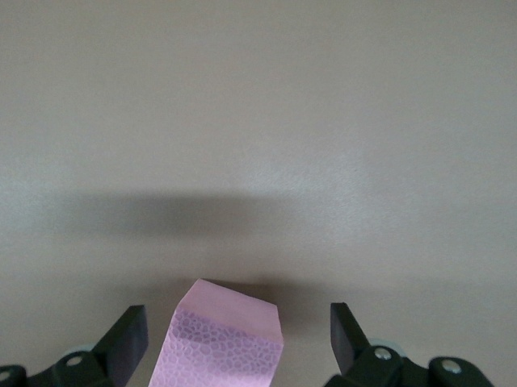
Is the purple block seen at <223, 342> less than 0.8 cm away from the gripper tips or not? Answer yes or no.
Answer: no
